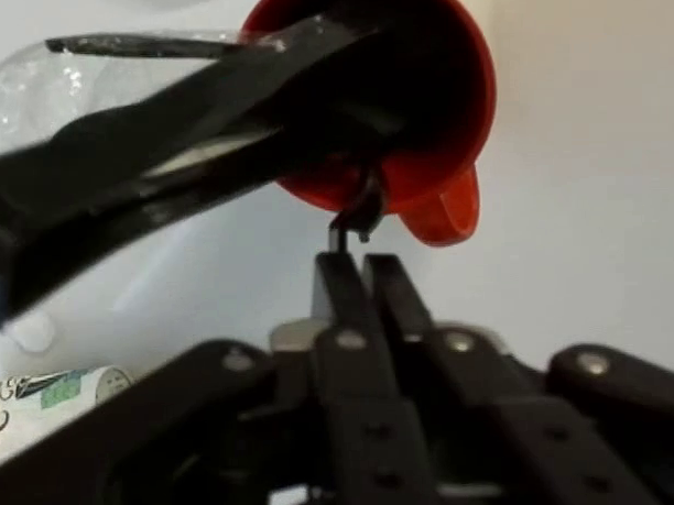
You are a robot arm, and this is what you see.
* **distance camera to the handle @ column 447, row 213:** 310 mm
* **pixel column 291, row 375 depth estimate:** 129 mm
* **closer to camera (pixel column 484, row 391 vs pixel column 359, row 318):** pixel column 484, row 391
* **pixel column 609, row 139 camera depth:** 369 mm
* **depth at pixel column 382, row 473:** 93 mm
* **less depth (pixel column 34, row 453 vs pixel column 633, row 197):** pixel column 34, row 453
* **pixel column 359, row 318 to the handle @ column 447, row 213 dist:** 176 mm
* **pixel column 484, row 391 ↔ pixel column 633, row 197 distance:** 287 mm
